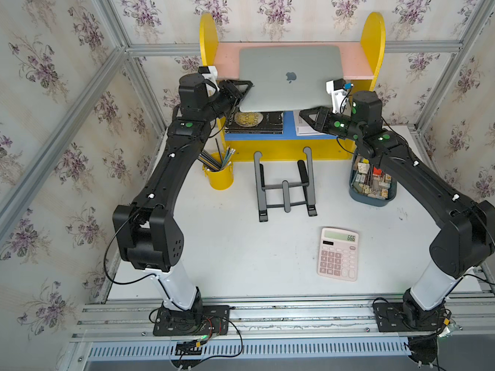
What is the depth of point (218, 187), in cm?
102.4
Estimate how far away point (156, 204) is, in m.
0.47
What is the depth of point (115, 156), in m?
0.94
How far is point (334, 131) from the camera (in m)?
0.70
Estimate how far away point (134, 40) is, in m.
0.96
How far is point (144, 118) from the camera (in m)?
1.10
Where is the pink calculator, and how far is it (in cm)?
(340, 243), 86.5 cm
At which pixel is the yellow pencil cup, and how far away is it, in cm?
(222, 179), 100.8 cm
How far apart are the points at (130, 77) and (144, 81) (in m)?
0.05
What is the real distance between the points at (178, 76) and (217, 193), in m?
0.49
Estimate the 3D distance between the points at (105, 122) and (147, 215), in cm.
57.3
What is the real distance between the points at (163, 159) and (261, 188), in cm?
44.8
